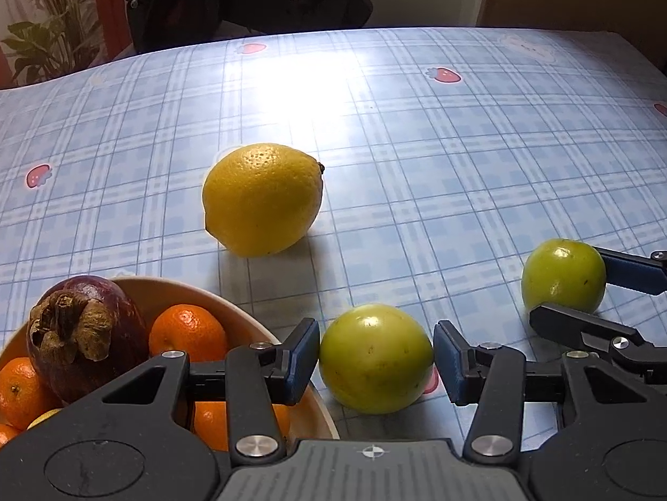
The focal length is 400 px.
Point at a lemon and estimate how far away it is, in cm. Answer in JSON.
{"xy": [262, 195], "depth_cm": 17.5}
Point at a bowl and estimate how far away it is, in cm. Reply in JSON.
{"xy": [152, 294], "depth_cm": 16.4}
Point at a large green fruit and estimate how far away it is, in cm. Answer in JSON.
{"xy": [375, 352], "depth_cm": 13.8}
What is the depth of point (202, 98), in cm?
28.7
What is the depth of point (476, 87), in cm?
32.0
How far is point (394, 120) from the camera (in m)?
0.28
